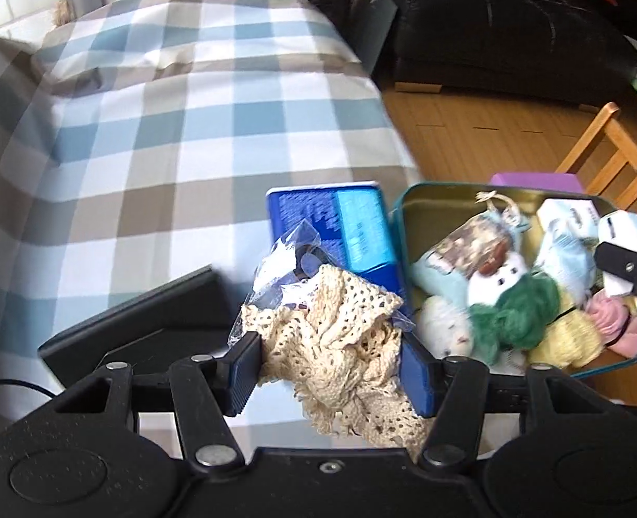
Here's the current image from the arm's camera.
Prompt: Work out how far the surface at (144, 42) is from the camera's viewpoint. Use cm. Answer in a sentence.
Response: The range from the camera to the surface at (144, 42) is 50.8 centimeters.

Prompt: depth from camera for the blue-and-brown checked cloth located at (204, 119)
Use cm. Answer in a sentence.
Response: The picture puts the blue-and-brown checked cloth located at (204, 119) at a depth of 42.9 centimeters.

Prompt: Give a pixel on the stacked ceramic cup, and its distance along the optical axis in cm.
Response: This photo doesn't show any stacked ceramic cup.

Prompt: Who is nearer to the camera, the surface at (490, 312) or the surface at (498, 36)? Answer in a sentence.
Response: The nearer to the camera, of the surface at (490, 312) and the surface at (498, 36), is the surface at (490, 312).

